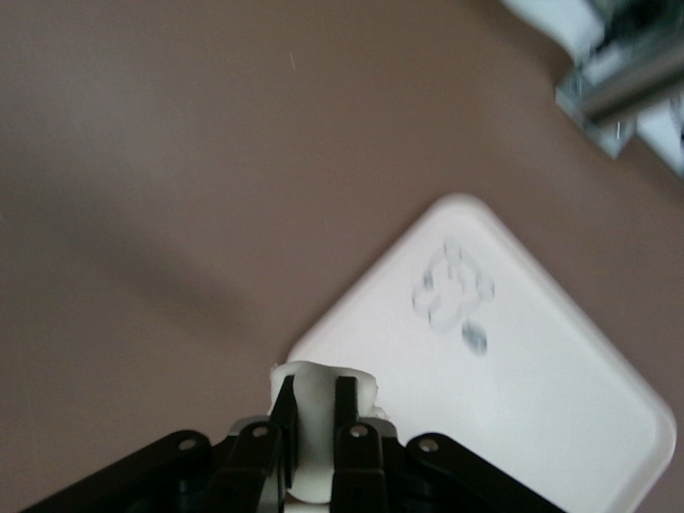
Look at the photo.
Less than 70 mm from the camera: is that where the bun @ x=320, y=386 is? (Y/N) N.
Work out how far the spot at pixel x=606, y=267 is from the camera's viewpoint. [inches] ~14.7 in.
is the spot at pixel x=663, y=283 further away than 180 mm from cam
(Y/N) Y.
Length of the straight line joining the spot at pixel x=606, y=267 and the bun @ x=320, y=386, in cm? ~33.5 cm.
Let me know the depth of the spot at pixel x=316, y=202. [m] ~0.330 m.
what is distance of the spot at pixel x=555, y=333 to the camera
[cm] ~35.9 cm.
